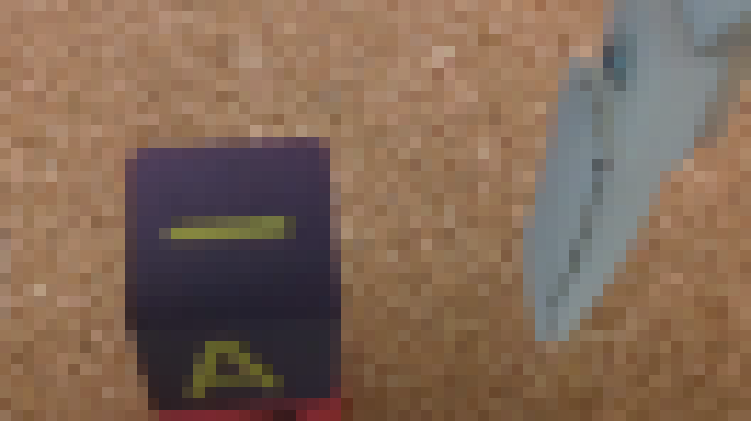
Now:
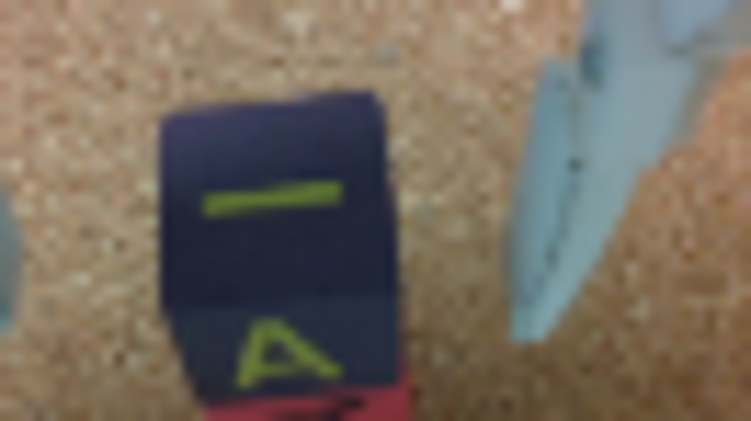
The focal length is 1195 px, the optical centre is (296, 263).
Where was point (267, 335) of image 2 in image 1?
[220, 350]
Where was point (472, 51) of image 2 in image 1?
[405, 97]
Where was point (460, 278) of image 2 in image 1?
[388, 303]
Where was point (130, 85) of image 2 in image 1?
[91, 112]
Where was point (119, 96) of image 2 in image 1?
[80, 122]
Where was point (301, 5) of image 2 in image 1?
[251, 46]
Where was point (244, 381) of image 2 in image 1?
[196, 390]
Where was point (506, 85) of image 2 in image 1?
[435, 130]
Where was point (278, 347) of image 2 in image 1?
[229, 360]
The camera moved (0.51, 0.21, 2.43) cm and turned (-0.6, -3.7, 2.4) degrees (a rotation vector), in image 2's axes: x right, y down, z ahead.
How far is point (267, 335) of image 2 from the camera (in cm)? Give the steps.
Same point in image 1: (220, 350)
Lens distortion: small
Without the rotation = (220, 350) rotated by (0.6, 3.7, -2.4) degrees = (301, 339)
Shift in x = 301 - 267 = 34 px
Pixels from centre = 301 - 296 = 5 px
Depth = (focal length · move right - pixels from centre · move ahead) / shift = (1195 · 0.51 - 5 · 2.43) / 34 = (609.45 - 12.15) / 34 = 597.3 / 34 = 17.6 cm
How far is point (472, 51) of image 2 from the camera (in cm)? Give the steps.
Same point in image 1: (405, 97)
Lens distortion: small
Without the rotation = (405, 97) rotated by (0.6, 3.7, -2.4) degrees = (476, 77)
Shift in y = 77 - 51 = 26 px
Pixels from centre = 77 - 263 = -186 px
Depth = (focal length · move down - pixels from centre · move ahead) / shift = (1195 · 0.21 - (-186) · 2.43) / 26 = (250.95 - (-451.98)) / 26 = 702.93 / 26 = 27.0 cm
